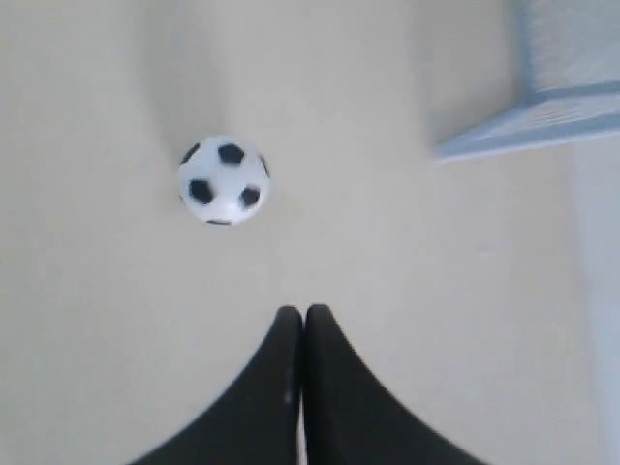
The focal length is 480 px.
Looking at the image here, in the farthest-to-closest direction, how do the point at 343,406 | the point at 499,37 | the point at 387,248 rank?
the point at 499,37 → the point at 387,248 → the point at 343,406

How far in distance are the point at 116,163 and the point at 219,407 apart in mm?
136

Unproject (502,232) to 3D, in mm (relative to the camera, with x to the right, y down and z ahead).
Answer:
(122, 12, 302)

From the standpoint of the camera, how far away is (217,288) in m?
0.206

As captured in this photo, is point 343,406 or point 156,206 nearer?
point 343,406

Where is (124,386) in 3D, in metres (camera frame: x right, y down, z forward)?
(-0.072, 0.067, 0.187)

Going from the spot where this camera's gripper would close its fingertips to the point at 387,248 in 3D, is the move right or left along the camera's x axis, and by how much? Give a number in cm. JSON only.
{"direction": "right", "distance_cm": 4.3}

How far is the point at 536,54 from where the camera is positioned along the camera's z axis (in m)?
0.304

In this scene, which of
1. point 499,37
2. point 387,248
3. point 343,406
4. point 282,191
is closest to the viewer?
point 343,406

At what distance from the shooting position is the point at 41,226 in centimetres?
17.2

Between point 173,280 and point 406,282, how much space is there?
12.7 cm

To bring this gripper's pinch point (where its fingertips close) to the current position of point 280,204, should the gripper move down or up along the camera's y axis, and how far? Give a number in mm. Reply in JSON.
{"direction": "up", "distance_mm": 36}

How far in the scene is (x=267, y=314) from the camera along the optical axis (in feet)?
0.716

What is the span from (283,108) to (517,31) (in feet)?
0.574

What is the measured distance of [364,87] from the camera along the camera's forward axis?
244 millimetres

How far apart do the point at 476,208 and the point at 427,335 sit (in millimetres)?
82

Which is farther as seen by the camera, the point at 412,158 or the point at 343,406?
the point at 412,158

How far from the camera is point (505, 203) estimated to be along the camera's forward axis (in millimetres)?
302

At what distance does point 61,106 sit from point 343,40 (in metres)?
0.132

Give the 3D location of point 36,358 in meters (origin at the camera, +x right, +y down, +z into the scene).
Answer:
(-0.097, 0.052, 0.172)

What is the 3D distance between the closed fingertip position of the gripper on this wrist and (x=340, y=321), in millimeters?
122

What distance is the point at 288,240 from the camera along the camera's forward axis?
0.224 meters

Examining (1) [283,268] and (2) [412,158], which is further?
(2) [412,158]

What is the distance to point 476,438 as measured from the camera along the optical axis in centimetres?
28.8

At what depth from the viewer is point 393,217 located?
0.256m

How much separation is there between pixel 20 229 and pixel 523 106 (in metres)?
0.269

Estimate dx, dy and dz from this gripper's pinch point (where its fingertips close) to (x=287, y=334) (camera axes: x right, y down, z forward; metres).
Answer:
(-0.004, -0.007, -0.021)
